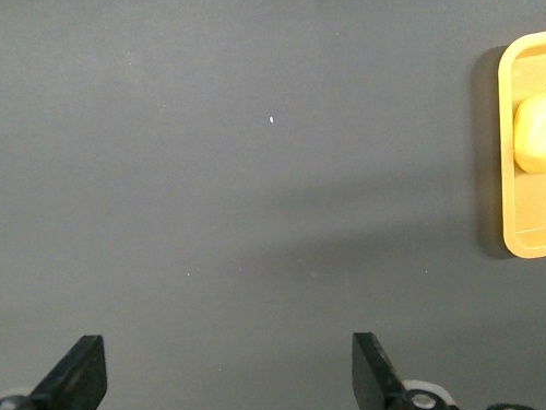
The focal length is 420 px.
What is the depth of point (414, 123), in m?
0.503
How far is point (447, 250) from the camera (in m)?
0.540
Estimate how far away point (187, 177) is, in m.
0.512
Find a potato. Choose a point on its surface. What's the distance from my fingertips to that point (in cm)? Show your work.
Where the fingertips would meet: at (230, 361), depth ≈ 16.4 cm
Potato: at (545, 131), depth ≈ 45.9 cm
Forward = object depth − fingertip depth = 45.9 − 16.4 = 29.5 cm
Right of the fingertips ≈ 32.7 cm
Down from the fingertips ≈ -13.9 cm
Distance = √(forward² + right² + down²) = √(29.5² + 32.7² + (-13.9)²) = 46.2 cm
